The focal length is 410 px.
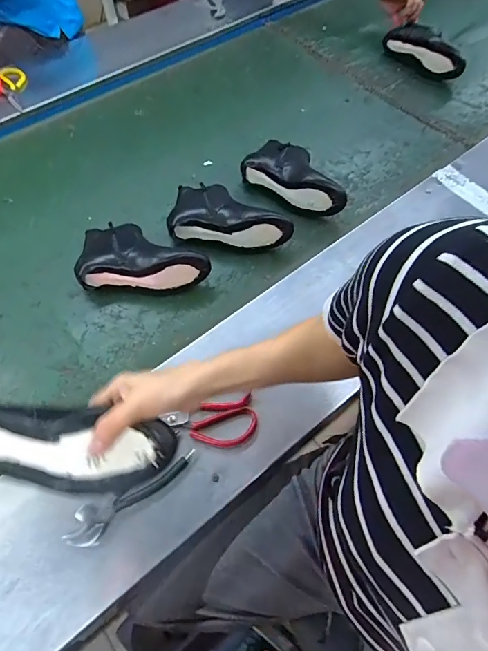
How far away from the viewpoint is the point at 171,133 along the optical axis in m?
0.98

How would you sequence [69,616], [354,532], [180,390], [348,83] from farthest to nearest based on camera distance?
1. [348,83]
2. [69,616]
3. [180,390]
4. [354,532]

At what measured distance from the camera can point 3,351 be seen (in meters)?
0.69

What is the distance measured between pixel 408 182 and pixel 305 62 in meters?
0.53

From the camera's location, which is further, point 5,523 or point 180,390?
point 5,523

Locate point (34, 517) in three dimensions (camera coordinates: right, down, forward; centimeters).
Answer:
(-28.0, 25.7, 54.2)

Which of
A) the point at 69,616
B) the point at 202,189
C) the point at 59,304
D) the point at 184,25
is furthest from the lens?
the point at 184,25

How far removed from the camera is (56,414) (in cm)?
41.3

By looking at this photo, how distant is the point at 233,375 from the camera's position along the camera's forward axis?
424 mm

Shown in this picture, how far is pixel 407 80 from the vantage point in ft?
3.49

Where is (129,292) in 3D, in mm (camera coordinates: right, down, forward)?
(-212, -61, 751)

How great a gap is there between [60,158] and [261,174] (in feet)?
1.56

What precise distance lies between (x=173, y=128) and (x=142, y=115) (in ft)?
0.32

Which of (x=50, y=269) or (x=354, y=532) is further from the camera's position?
(x=50, y=269)

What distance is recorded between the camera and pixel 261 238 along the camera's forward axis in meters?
0.77

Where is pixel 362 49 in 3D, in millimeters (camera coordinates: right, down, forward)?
(324, -756, 1109)

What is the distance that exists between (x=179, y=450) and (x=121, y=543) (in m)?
0.14

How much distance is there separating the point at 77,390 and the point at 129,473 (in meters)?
0.33

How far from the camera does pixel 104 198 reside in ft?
2.83

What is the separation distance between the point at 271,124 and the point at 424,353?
3.083ft

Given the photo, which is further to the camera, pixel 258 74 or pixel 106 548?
pixel 258 74

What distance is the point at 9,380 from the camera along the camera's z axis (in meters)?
0.67

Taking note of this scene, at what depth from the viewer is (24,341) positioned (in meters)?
0.70
